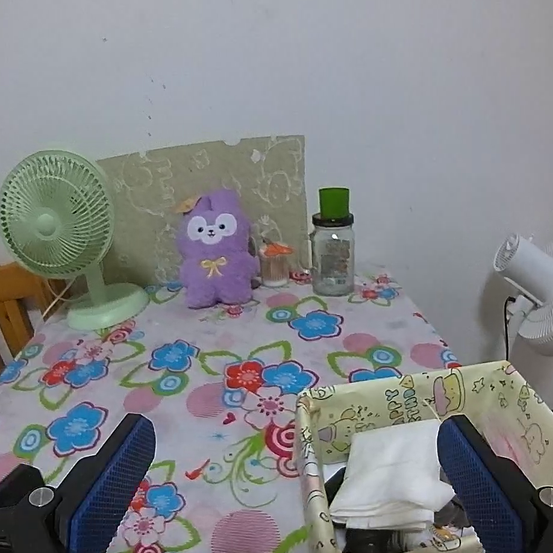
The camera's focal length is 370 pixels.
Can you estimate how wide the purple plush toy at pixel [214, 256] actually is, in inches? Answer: Around 4.9in across.
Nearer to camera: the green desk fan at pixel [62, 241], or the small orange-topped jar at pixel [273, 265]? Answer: The green desk fan is closest.
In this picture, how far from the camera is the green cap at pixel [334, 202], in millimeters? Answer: Somewhere near 595mm.
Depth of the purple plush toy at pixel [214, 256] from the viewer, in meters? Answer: Roughly 0.628m.
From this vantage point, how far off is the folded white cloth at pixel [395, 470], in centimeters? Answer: 21.7cm or so.
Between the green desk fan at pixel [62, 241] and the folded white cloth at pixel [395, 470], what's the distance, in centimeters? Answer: About 54.1cm apart.
